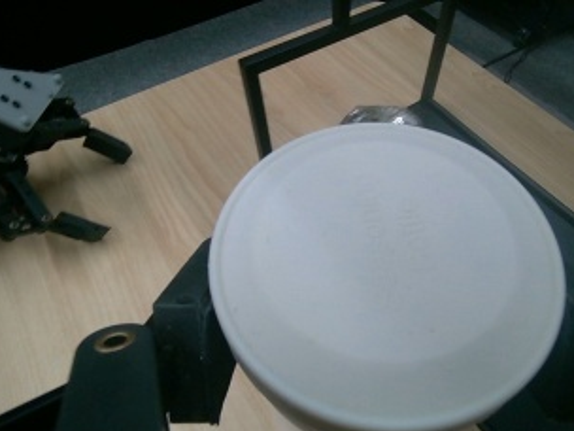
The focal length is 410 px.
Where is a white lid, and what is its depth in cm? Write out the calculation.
Pixel: (389, 282)
Endpoints: (210, 279), (563, 279)
Size in the image = 563 - 210 = 353 px
True size ≈ 6.1 cm
Distance = focal length · true size / size in the image = 410 · 6.1 / 353 = 7.1 cm
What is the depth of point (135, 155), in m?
0.417
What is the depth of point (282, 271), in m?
0.072
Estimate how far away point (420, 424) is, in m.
0.058
